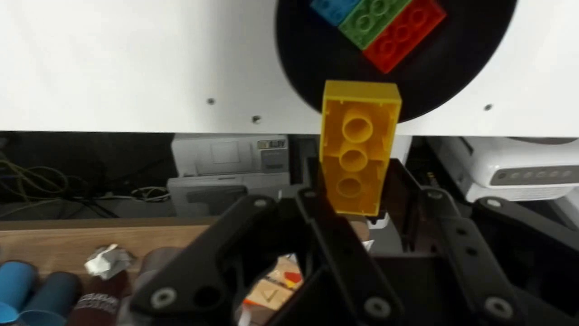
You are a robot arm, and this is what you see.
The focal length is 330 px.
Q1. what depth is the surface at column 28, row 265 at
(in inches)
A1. 23 in.

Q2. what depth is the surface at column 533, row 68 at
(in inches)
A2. 14 in.

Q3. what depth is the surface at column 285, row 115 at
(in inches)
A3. 14 in.

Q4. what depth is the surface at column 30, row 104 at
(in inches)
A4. 13 in.

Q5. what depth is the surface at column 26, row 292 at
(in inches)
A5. 23 in.

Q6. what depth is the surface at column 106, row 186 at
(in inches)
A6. 56 in.

